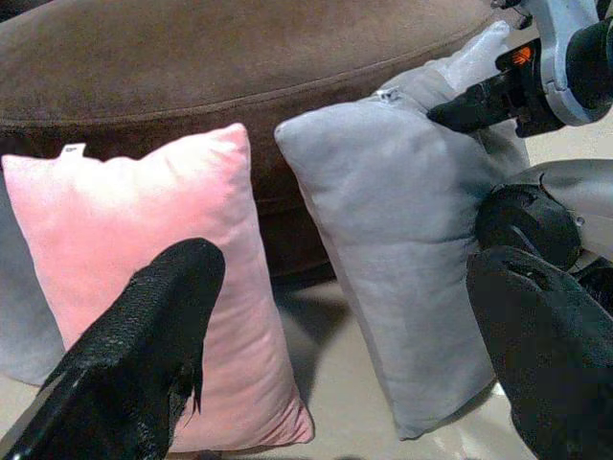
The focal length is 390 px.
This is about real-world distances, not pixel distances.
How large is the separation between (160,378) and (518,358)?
7.0 cm

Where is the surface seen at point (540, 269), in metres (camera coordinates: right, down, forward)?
(0.048, 0.008, 0.081)

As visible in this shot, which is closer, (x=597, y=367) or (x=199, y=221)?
(x=597, y=367)

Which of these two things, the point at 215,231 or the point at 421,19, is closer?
the point at 215,231

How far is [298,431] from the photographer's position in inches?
18.72

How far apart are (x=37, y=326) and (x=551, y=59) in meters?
0.609

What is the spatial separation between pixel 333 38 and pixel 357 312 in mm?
284

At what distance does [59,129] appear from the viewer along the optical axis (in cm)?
38.5

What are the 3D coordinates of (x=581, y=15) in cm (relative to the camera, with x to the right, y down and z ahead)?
(16.3, -12.9, 23.2)

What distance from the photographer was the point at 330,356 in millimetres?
565

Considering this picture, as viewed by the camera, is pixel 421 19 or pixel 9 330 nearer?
pixel 421 19

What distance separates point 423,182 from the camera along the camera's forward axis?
0.327m

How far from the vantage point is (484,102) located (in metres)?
0.282

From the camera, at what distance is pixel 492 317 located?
9.0cm

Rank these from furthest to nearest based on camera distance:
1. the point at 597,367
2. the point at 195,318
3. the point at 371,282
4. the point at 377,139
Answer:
the point at 371,282 → the point at 377,139 → the point at 195,318 → the point at 597,367

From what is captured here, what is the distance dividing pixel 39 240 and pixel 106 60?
0.183 m

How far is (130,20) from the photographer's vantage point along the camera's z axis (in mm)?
401

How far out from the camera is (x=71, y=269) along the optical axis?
35.6 cm

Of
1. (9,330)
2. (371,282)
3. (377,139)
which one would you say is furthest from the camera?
(9,330)

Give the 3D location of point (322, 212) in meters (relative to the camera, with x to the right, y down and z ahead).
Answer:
(0.011, -0.016, 0.352)

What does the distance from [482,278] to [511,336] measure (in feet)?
0.054

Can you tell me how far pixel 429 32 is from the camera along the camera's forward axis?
0.405 meters

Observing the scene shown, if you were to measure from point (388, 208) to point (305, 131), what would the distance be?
0.095m
